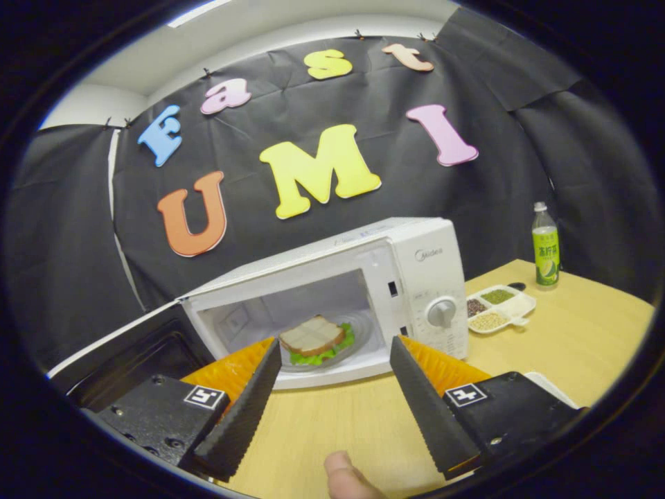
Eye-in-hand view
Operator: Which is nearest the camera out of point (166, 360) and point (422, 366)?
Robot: point (422, 366)
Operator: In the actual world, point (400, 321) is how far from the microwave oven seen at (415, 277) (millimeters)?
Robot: approximately 88 millimetres
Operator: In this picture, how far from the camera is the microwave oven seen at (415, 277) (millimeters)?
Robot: approximately 247 millimetres
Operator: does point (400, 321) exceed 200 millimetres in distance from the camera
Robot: yes
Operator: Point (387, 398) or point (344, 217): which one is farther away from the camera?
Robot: point (344, 217)
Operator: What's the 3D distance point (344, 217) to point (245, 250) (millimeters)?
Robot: approximately 333 millimetres
